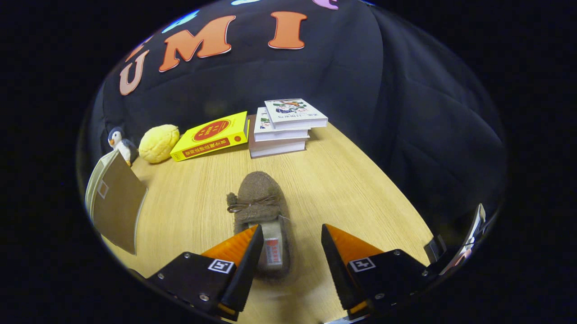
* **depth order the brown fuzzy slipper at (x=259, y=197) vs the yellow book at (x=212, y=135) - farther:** The yellow book.
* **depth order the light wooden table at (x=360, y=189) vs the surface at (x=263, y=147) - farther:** The surface at (x=263, y=147).
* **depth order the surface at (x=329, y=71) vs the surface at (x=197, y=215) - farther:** The surface at (x=329, y=71).
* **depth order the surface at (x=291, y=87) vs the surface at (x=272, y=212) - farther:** The surface at (x=291, y=87).
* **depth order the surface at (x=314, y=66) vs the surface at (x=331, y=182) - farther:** The surface at (x=314, y=66).
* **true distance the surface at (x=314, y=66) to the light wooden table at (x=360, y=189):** 649 millimeters.
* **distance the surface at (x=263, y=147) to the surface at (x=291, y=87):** 426 millimeters.
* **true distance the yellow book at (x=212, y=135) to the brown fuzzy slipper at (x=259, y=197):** 307 millimeters.
